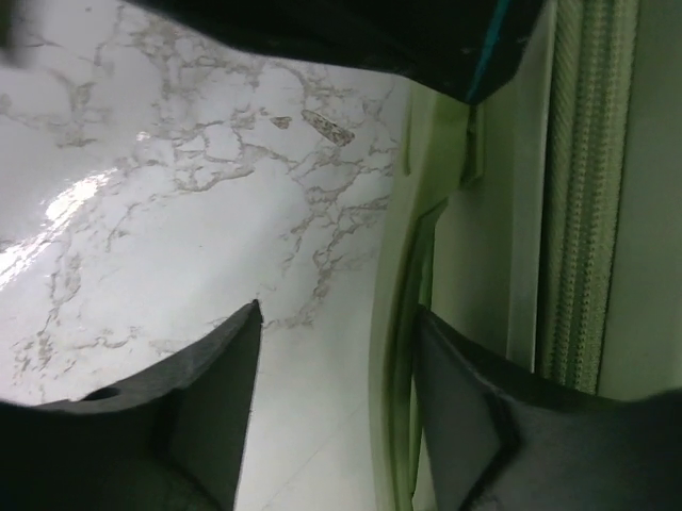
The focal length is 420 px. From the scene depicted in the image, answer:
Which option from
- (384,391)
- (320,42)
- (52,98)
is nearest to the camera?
(320,42)

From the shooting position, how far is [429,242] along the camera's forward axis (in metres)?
0.132

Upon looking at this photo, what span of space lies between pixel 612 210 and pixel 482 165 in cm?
4.2

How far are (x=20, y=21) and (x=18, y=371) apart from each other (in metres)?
0.141

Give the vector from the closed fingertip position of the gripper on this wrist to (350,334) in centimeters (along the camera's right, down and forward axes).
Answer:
(0.8, 1.9, 6.3)

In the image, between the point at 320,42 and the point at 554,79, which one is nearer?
the point at 320,42

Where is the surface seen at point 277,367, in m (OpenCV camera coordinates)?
(-0.030, 0.055, 0.205)

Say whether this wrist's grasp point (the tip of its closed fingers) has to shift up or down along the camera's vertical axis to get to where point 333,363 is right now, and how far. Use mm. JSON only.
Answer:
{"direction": "down", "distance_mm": 34}

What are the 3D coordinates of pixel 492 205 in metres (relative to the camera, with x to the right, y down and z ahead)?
(0.044, -0.015, 0.120)

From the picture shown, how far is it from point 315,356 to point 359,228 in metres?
0.067

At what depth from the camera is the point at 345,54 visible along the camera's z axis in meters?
0.068

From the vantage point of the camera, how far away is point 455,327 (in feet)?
0.478

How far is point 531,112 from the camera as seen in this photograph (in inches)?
3.79

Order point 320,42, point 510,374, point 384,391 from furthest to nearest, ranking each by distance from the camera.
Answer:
point 384,391 → point 510,374 → point 320,42

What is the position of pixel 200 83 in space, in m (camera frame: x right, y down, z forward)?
(-0.059, -0.074, 0.177)

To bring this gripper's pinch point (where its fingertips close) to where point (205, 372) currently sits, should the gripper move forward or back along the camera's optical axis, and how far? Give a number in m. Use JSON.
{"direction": "back", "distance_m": 0.060}

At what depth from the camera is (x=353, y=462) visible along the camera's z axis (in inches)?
8.80

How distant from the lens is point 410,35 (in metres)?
0.074

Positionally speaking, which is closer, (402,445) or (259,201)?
(402,445)

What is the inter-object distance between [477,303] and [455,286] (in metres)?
0.016

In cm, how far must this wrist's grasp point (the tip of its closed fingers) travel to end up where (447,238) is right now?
4.9

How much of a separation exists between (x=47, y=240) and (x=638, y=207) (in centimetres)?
20.3

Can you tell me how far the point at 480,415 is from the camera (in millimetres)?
75

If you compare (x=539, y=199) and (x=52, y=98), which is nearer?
(x=539, y=199)

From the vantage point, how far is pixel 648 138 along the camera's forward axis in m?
0.085

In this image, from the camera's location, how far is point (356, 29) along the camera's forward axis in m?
0.066

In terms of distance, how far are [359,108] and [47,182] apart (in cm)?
13.8
